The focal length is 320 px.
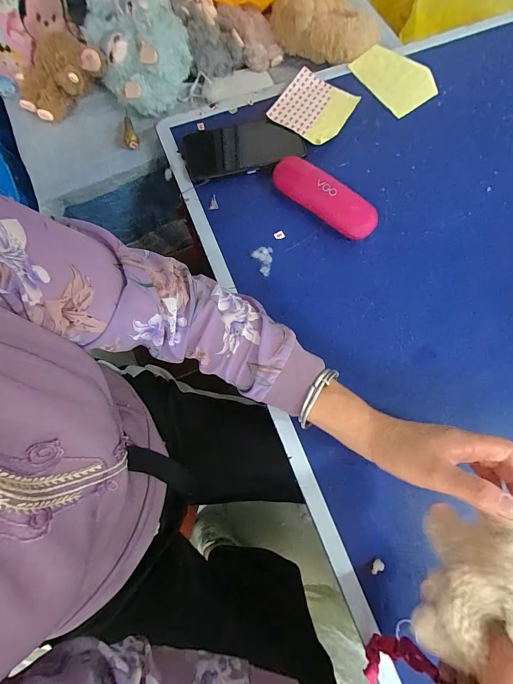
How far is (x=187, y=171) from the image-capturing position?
43.8 cm

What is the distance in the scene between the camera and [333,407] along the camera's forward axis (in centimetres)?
31.0

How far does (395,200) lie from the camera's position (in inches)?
17.70

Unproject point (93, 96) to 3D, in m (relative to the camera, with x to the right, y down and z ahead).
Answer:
(-0.253, -0.382, 0.496)

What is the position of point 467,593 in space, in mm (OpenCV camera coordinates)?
(150, 178, 227)

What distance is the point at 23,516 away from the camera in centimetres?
21.7

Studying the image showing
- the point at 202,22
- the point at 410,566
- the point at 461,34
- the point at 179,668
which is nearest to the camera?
the point at 179,668

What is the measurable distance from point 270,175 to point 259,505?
31.49 inches

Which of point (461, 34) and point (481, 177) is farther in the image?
point (461, 34)

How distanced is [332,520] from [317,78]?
1.996 ft

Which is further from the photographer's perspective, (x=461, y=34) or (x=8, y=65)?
(x=461, y=34)

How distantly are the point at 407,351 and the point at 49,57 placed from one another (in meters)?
0.631

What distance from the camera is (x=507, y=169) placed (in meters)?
0.461

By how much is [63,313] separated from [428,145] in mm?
527

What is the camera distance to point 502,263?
1.398ft

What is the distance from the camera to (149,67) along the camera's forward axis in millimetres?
441

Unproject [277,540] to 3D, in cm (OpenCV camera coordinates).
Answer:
(5.4, 50.8, 81.8)

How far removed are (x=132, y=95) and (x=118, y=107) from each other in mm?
57

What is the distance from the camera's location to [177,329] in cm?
32.6

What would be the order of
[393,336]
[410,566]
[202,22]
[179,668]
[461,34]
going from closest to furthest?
1. [179,668]
2. [410,566]
3. [393,336]
4. [202,22]
5. [461,34]

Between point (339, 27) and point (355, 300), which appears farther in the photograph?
point (339, 27)

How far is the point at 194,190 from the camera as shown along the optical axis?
435 mm

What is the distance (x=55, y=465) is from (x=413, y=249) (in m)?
0.465
